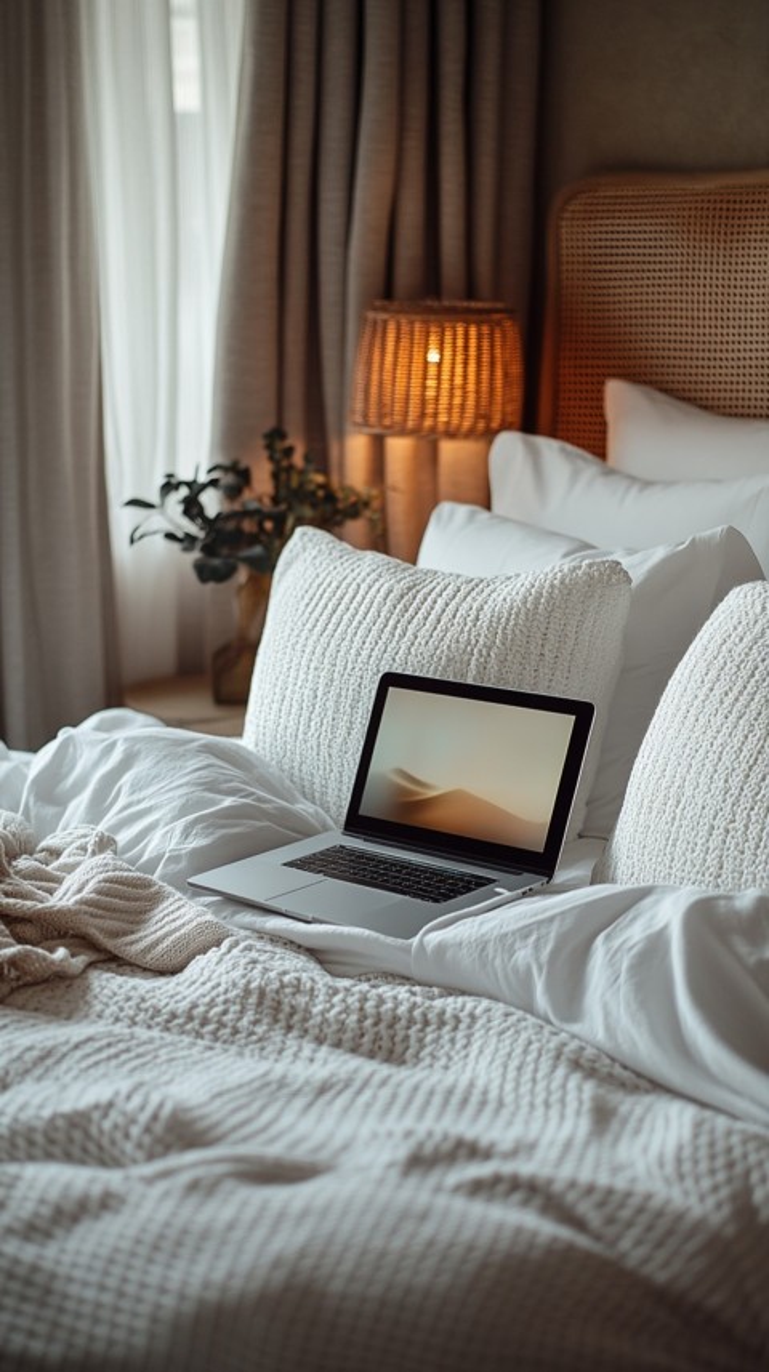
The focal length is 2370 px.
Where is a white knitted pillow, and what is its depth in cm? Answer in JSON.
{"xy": [414, 634], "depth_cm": 293.9}
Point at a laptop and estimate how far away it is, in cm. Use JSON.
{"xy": [431, 810], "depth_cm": 283.0}
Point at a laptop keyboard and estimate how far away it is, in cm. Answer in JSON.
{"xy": [390, 873], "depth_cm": 274.3}
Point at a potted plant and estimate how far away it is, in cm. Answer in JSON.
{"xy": [247, 535], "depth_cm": 387.4}
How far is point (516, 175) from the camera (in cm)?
410.3
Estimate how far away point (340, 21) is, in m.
3.996
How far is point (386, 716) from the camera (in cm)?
288.5
